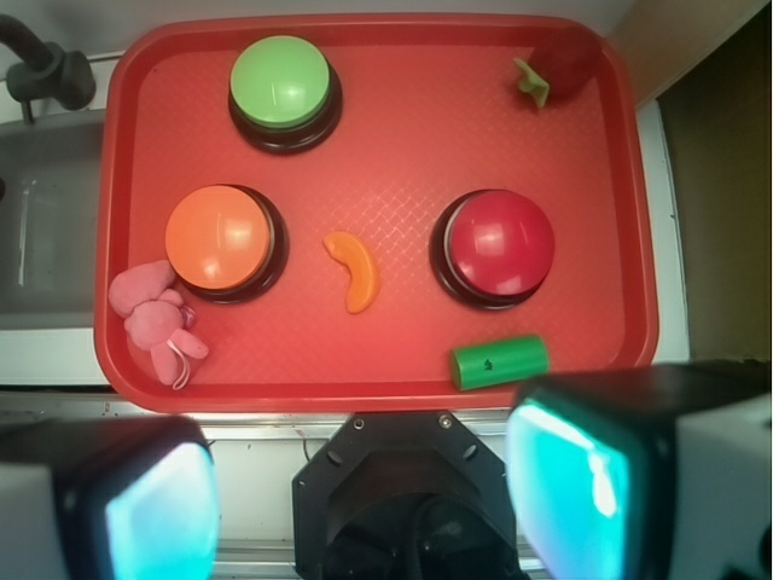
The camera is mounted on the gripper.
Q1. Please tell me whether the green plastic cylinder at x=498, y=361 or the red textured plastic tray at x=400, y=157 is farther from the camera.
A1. The red textured plastic tray.

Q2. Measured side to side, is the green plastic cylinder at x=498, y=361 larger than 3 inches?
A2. No.

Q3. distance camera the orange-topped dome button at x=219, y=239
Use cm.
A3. ~26.3 centimetres.

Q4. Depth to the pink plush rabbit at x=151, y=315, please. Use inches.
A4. ~10.4 inches.

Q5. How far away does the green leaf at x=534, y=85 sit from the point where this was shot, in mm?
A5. ~286 millimetres.

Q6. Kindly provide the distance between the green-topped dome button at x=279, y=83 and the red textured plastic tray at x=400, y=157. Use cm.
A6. ~10.2 centimetres.

